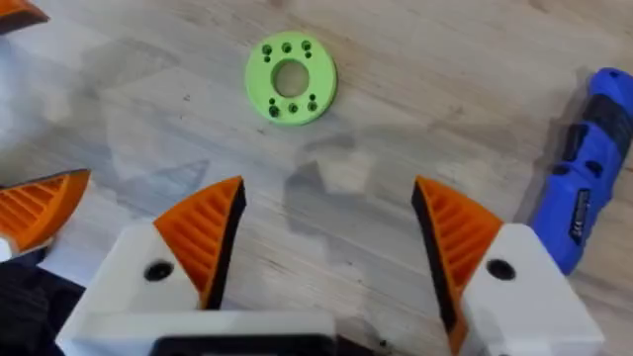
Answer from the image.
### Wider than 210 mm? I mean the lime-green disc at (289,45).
nope

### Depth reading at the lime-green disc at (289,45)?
356 mm

